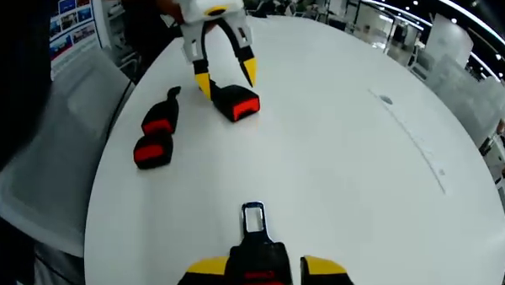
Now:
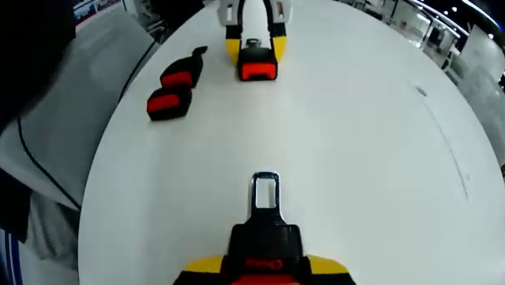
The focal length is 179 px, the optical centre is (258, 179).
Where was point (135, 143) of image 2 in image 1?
[127, 191]
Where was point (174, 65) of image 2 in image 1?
[153, 111]
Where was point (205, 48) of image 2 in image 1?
[179, 88]
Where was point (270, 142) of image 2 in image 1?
[251, 179]
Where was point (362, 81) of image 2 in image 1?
[330, 100]
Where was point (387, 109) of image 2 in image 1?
[356, 124]
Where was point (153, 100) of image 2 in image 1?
[139, 150]
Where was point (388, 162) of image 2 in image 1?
[362, 176]
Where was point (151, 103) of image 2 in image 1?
[137, 153]
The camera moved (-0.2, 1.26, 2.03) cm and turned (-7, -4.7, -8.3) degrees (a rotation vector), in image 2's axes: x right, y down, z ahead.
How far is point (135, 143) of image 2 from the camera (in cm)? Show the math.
In image 1: (127, 191)
Lens distortion: too large to triangulate
Estimated depth ≈ 17.7 cm
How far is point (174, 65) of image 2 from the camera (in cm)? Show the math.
In image 1: (153, 111)
Lens distortion: too large to triangulate
Estimated depth ≈ 19.4 cm
